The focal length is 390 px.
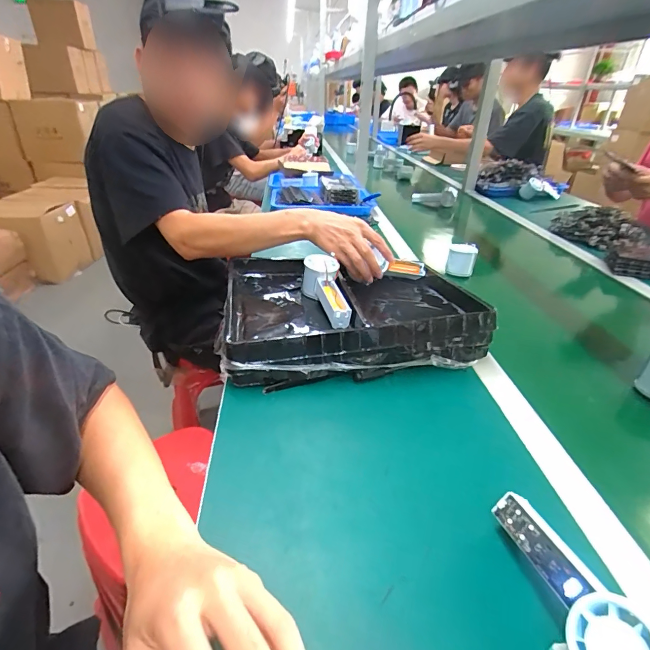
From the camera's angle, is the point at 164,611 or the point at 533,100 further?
the point at 533,100

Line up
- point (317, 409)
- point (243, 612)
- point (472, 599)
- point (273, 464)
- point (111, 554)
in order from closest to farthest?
point (243, 612)
point (472, 599)
point (273, 464)
point (317, 409)
point (111, 554)

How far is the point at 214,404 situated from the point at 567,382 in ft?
4.002

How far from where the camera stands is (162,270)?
91.5 centimetres

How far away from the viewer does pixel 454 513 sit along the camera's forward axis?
376mm

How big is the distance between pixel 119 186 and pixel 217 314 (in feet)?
1.147

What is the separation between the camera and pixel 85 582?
2.461ft

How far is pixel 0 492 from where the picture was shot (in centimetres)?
25.3

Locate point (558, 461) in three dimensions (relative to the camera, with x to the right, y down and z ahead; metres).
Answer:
(0.266, 0.156, 0.450)

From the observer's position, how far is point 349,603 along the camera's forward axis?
305mm

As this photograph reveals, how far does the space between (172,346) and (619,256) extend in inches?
42.62

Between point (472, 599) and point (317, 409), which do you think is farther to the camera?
point (317, 409)

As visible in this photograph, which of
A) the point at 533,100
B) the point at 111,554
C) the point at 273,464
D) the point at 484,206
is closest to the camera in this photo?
the point at 273,464

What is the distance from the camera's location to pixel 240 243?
0.695 m

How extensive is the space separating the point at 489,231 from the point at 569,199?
1.258 ft

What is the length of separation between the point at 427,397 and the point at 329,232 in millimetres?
319

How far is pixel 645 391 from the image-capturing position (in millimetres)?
530

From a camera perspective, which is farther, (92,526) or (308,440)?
(92,526)

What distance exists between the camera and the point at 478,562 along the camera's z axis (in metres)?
0.334

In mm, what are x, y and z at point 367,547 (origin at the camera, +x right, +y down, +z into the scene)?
(37, 193, 343)

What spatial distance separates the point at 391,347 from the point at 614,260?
2.304 feet

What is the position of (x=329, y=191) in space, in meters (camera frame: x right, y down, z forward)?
(0.013, -0.426, 1.254)

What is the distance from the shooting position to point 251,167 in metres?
1.712
